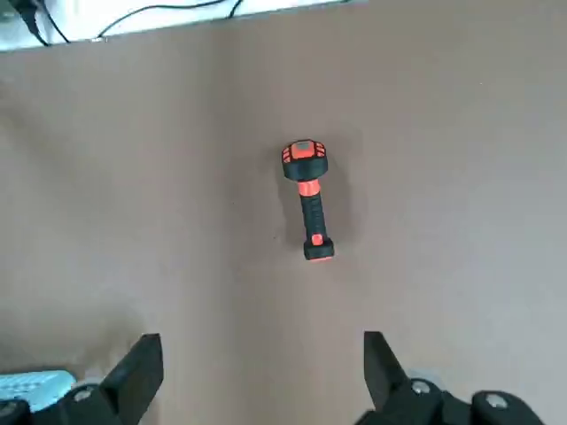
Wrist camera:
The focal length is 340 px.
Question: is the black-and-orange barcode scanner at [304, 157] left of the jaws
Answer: no

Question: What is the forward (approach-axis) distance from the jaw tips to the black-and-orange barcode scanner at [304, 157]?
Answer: 0.370 metres

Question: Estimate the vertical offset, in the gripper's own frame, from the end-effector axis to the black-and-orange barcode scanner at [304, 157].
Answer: up 0.097 metres

